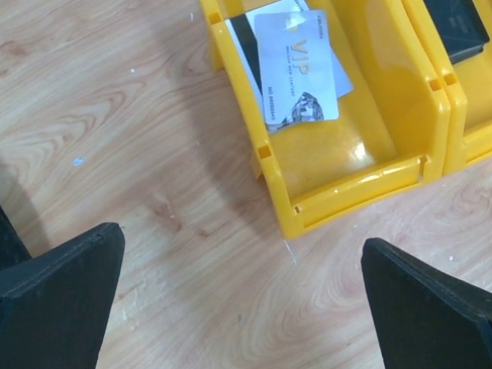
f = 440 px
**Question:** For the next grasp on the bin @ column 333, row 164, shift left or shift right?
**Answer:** right

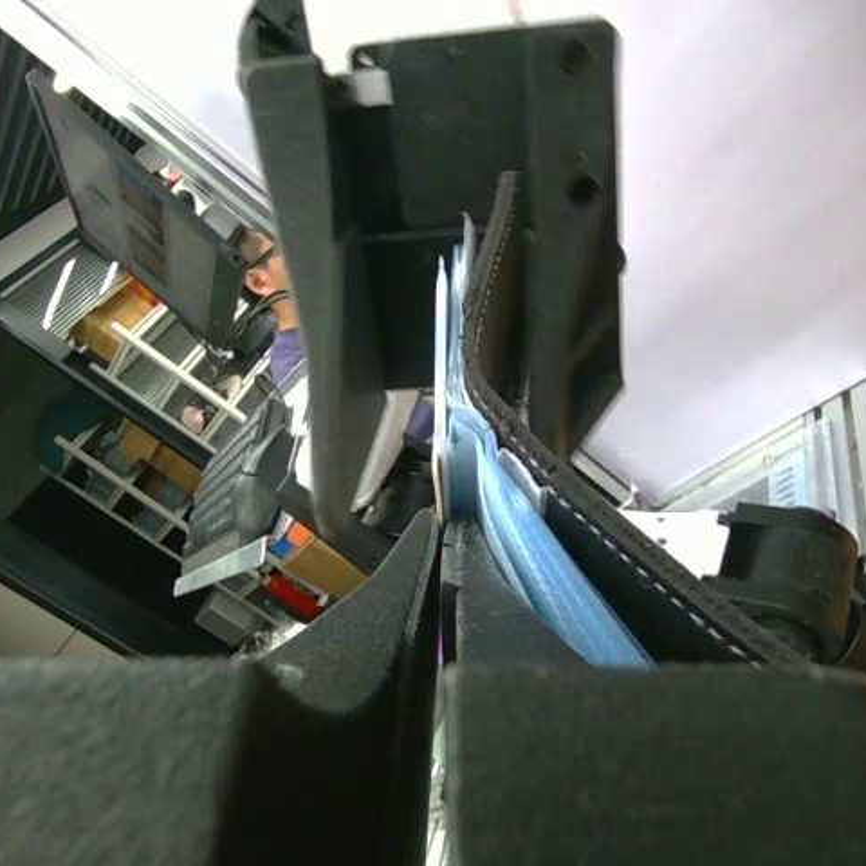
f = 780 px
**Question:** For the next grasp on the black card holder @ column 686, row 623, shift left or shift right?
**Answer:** right

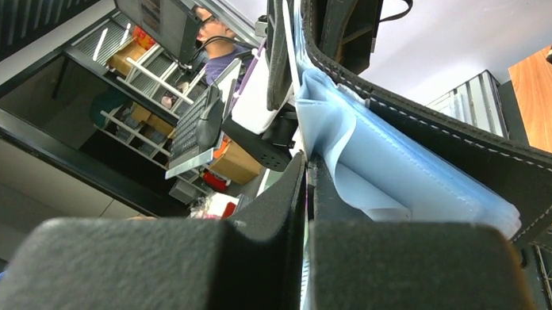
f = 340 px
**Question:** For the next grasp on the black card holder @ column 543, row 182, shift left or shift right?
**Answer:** right

